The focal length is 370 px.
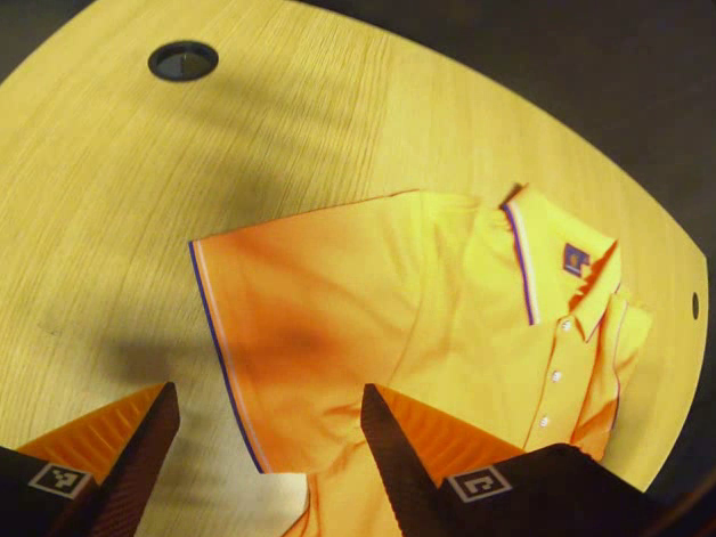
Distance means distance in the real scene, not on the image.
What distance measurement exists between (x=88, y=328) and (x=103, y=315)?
0.53 inches

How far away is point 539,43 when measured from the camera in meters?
0.27

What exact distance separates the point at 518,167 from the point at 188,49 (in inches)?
12.66

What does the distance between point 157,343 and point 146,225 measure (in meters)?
0.08

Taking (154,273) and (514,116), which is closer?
(154,273)

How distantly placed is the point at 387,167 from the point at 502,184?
12.0 cm

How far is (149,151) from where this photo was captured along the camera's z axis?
195 millimetres

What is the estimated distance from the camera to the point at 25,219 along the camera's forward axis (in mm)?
154

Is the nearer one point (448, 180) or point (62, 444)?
point (62, 444)

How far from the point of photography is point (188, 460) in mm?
169

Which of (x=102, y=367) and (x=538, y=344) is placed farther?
(x=538, y=344)

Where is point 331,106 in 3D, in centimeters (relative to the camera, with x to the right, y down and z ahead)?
(-1.5, -14.0, 25.4)

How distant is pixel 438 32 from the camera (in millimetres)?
295

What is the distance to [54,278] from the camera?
0.16m

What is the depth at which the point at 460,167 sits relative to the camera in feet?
0.94

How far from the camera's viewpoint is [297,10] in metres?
0.27

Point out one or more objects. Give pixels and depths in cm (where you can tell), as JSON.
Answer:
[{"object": "table", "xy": [46, 205], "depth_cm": 16.2}, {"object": "collar", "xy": [559, 257]}]

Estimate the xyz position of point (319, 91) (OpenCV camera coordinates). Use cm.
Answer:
(-2.3, -15.7, 25.4)
